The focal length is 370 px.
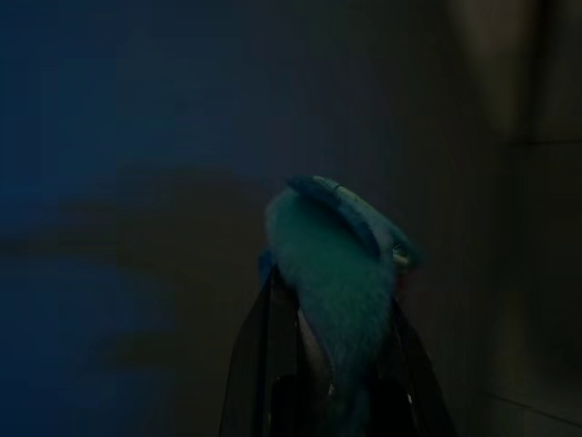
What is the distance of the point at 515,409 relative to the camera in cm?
79.3

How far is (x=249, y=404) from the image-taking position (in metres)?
0.065

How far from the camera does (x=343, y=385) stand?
0.071 m

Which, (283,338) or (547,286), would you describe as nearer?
(283,338)

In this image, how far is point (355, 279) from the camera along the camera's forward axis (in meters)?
0.079

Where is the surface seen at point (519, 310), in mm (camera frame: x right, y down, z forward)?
(519, 209, 818)

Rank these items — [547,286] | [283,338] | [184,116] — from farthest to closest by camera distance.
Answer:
1. [547,286]
2. [184,116]
3. [283,338]

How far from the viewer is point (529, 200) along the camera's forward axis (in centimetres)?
83.7

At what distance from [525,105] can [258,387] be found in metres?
0.971

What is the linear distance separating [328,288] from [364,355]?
15 mm

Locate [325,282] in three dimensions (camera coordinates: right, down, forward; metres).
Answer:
(0.007, 0.014, 0.079)

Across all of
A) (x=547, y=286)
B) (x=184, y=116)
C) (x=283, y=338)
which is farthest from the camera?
(x=547, y=286)

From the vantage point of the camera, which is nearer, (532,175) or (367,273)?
(367,273)

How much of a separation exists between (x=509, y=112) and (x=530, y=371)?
0.580 metres

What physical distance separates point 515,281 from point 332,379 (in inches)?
36.07

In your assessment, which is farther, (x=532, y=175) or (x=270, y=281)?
(x=532, y=175)

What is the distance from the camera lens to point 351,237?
88 millimetres

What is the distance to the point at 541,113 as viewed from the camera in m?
0.854

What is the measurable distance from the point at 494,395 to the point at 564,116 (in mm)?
658

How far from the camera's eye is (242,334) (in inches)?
3.05

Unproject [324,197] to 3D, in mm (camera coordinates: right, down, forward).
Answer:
(9, -6, 96)

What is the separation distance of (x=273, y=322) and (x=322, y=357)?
0.012 m

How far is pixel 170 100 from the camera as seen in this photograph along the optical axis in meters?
0.160
